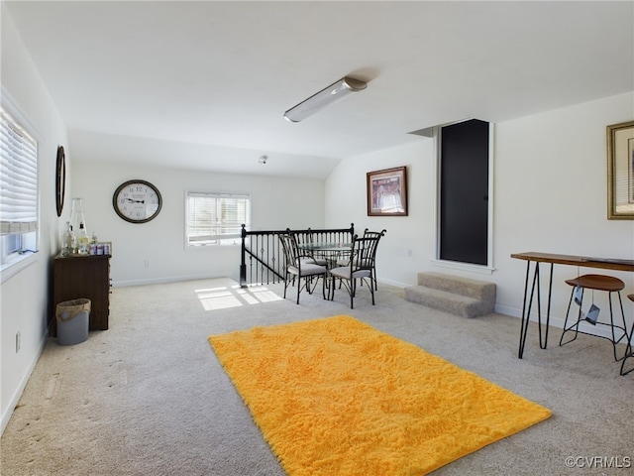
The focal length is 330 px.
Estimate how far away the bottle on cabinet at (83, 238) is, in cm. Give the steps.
Opposite edges: (83, 221), (82, 254)
Real size ≈ 35.0 cm
Apparent size = sqrt((83 - 82)^2 + (254 - 221)^2) = 33 px
Depth = focal length * real size / apparent size = 330 * 35.0 / 33 = 350.0 cm
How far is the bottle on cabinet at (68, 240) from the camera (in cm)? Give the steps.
Opposite edges: (69, 222), (69, 255)
Real size ≈ 35.8 cm
Apparent size = 255 - 222 = 33 px
Depth = focal length * real size / apparent size = 330 * 35.8 / 33 = 358.0 cm
